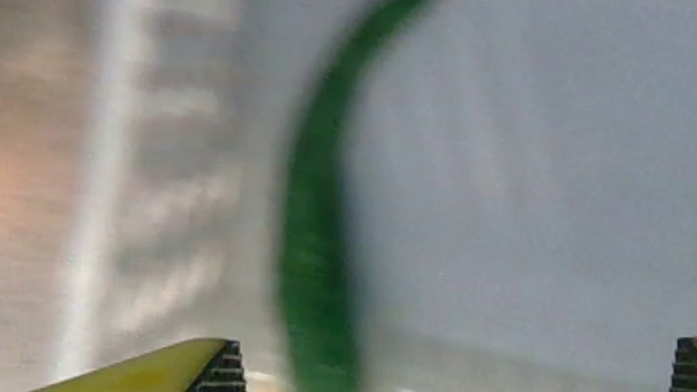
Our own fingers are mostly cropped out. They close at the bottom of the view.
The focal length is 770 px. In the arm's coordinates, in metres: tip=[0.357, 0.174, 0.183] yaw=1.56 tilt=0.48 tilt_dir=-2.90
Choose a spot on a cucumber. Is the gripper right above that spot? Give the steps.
Cucumber: pixel (319, 246)
Going straight down, the gripper lands at: (520, 199)
Error right in the picture ≈ -0.063 m
Error up in the picture ≈ -0.012 m
Picture right, in the arm's axes = (cos(yaw), sin(yaw)) = (cos(1.56), sin(1.56)) = (0.011, 1.000)
Picture up, in the arm's axes = (-sin(yaw), cos(yaw)) = (-1.000, 0.011)
Move = error right × picture right + error up × picture up = -0.063 × (0.011, 1.000) + (-0.012) × (-1.000, 0.011) = (0.011, -0.063) m
Target = tip + move = (0.357, 0.174) + (0.011, -0.063) = (0.368, 0.111) m
Distance to move = √(0.011² + (-0.063)²) = 0.064 m
Lined up (within 0.02 m)? 0.064 ≥ 0.02, so no
